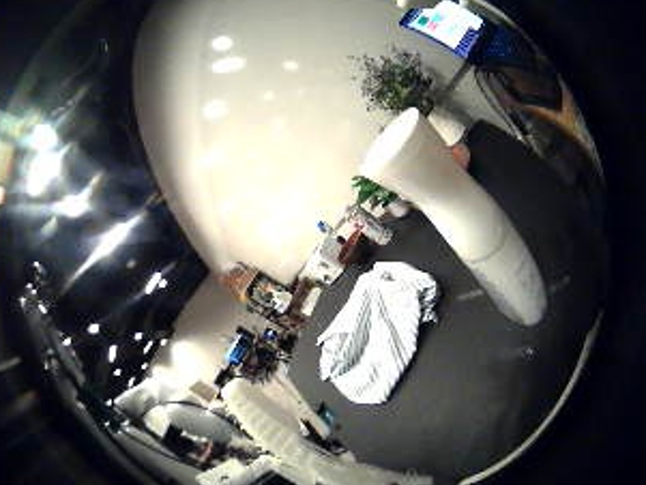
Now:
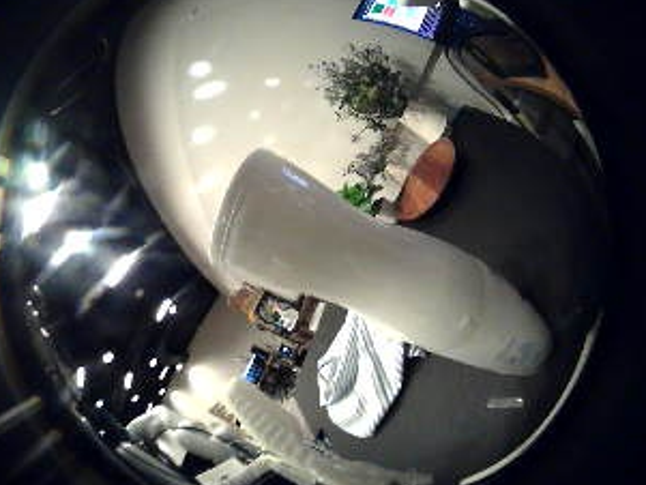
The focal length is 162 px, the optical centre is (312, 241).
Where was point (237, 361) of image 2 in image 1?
[222, 340]
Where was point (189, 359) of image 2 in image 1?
[174, 335]
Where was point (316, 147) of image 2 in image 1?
[338, 132]
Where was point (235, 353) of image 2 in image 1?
[220, 332]
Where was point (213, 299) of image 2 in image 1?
[203, 277]
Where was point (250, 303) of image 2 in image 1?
[241, 283]
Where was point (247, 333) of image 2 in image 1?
[234, 314]
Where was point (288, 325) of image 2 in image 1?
[280, 306]
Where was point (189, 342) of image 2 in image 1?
[176, 318]
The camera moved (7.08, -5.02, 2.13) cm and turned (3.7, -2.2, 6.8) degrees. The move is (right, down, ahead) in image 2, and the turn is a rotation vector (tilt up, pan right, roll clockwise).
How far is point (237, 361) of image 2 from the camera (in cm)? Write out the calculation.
In image 1: (222, 340)
Lens distortion: too large to triangulate
Depth ~ 450.7 cm
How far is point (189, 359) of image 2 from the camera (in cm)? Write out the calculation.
In image 1: (174, 335)
Lens distortion: too large to triangulate
Depth ~ 409.2 cm
